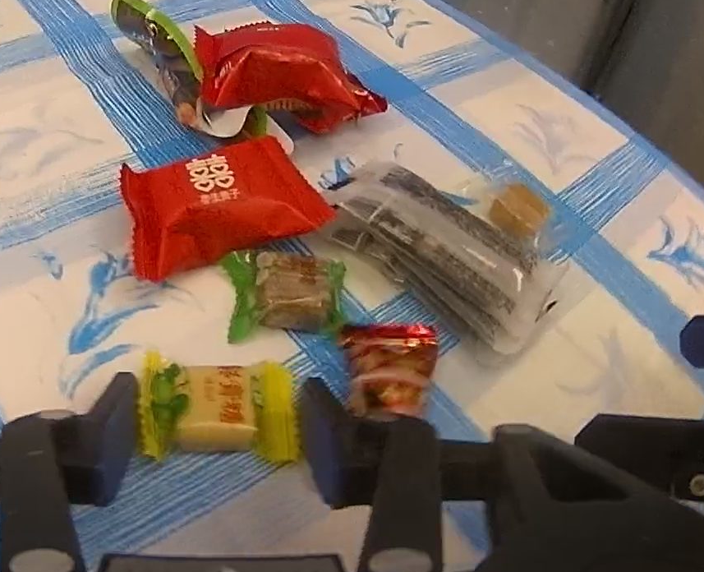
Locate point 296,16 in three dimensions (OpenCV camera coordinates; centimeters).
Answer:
(-2.7, -15.4, 32.8)

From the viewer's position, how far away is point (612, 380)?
212mm

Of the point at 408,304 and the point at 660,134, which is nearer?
the point at 408,304

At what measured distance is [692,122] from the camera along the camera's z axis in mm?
1000

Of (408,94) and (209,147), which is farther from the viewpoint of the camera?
(408,94)

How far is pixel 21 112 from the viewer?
0.756 ft

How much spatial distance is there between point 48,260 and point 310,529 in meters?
0.122

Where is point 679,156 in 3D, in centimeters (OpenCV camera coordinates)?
(64.8, -23.0, 105.2)

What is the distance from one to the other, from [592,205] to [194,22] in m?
0.225

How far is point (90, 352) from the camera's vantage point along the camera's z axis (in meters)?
0.172

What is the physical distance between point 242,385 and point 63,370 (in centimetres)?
5.6

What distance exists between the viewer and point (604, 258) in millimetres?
254

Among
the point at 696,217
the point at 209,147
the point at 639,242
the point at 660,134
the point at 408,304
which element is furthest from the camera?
the point at 660,134

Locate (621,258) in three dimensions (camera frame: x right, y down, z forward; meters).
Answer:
(0.122, -0.010, 0.257)

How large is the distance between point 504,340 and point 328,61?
127mm

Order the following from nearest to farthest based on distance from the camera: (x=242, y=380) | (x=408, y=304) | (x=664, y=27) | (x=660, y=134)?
(x=242, y=380) < (x=408, y=304) < (x=664, y=27) < (x=660, y=134)

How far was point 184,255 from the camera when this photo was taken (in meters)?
0.189

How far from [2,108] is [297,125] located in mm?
132

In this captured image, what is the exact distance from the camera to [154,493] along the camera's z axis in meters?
0.151

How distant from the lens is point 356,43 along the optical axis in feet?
1.057

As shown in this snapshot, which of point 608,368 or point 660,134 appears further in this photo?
point 660,134

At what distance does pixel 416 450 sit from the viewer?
94 millimetres

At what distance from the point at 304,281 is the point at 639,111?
112.4cm
